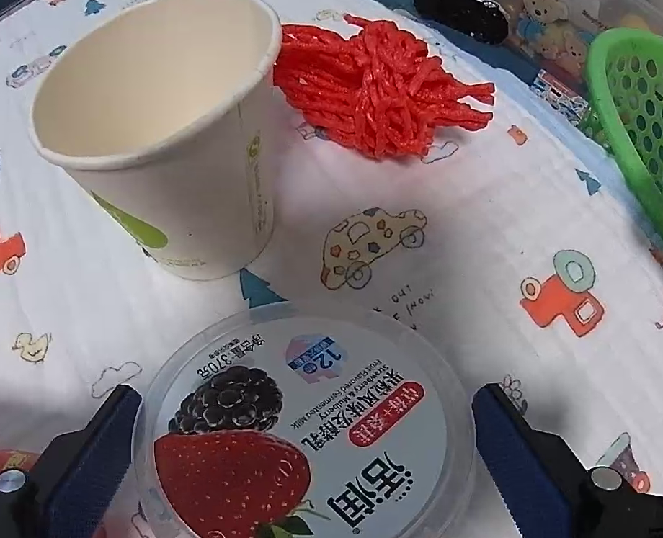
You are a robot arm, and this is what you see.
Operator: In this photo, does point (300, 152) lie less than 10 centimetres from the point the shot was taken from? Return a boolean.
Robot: false
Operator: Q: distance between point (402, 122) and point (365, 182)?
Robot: 0.03 metres
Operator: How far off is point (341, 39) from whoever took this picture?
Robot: 0.16 metres
